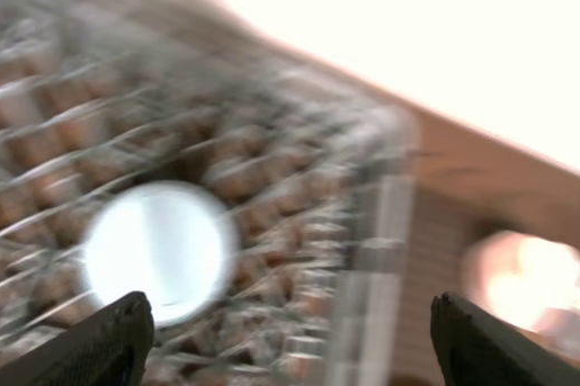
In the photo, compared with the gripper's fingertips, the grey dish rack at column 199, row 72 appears higher.
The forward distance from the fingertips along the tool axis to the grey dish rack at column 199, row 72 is 31.1 cm.
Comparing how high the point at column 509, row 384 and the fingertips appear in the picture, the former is lower.
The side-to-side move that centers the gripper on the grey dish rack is 9.0 cm to the left.
